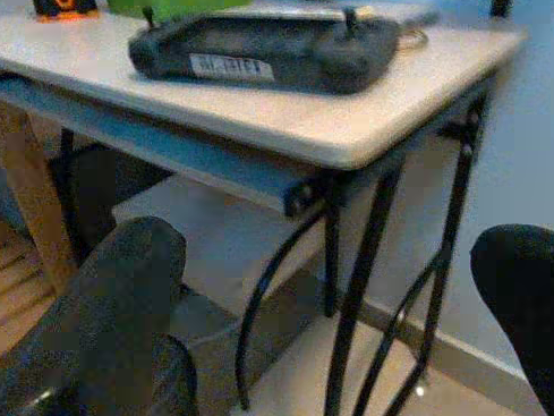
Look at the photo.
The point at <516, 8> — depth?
56.9 cm
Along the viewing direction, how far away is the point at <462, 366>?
92.1 cm
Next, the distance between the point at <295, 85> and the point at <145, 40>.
13.0 cm
